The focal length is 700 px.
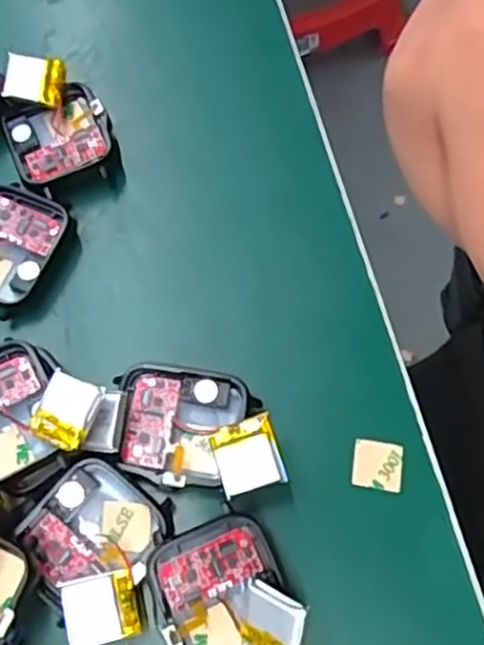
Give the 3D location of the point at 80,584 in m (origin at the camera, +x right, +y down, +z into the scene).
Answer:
(-0.048, 0.077, 0.204)

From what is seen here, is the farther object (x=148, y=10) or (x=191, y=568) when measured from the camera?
(x=148, y=10)

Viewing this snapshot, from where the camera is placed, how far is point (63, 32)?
0.967 ft

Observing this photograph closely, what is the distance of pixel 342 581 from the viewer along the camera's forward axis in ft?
0.717

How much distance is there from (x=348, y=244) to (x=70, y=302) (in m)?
0.104

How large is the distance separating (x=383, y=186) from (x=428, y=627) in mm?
975

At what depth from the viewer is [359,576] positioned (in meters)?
0.219

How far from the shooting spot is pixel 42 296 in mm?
251

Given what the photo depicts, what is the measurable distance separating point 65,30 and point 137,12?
0.106 ft

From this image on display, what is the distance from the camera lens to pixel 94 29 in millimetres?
295

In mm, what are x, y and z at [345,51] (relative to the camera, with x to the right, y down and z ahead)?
(161, -425, 1126)

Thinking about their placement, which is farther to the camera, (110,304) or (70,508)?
(110,304)

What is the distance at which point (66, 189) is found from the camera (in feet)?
0.850

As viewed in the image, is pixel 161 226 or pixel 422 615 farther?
pixel 161 226

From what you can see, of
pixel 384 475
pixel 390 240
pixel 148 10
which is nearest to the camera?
pixel 384 475

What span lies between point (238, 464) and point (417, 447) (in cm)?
6.1

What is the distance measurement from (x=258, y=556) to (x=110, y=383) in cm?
7.5

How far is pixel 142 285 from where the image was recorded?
256 millimetres

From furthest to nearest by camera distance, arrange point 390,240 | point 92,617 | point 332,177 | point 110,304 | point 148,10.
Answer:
point 390,240, point 148,10, point 332,177, point 110,304, point 92,617

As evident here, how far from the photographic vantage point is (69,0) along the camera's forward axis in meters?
0.302

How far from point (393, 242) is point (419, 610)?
0.884m

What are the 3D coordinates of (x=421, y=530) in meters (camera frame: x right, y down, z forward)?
(0.056, 0.065, 0.222)

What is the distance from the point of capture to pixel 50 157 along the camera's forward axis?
10.34 inches
